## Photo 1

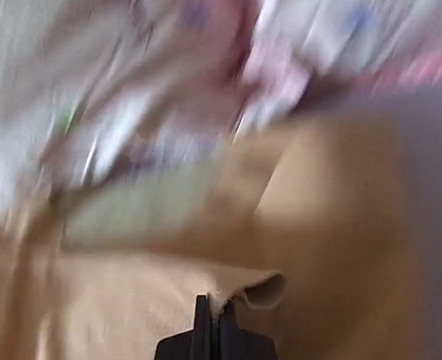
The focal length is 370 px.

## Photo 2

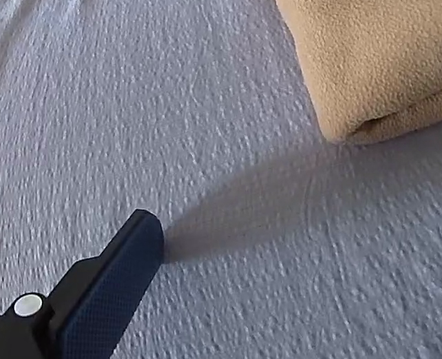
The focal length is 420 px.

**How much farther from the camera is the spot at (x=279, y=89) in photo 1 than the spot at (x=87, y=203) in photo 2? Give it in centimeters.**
14.2 centimetres

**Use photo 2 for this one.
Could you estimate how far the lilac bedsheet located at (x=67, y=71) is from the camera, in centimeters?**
16.9 centimetres

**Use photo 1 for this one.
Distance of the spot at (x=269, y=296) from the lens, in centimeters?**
15.6 centimetres

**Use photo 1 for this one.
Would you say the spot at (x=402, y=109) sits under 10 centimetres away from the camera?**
nope

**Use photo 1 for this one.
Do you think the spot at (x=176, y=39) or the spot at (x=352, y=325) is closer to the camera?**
the spot at (x=352, y=325)

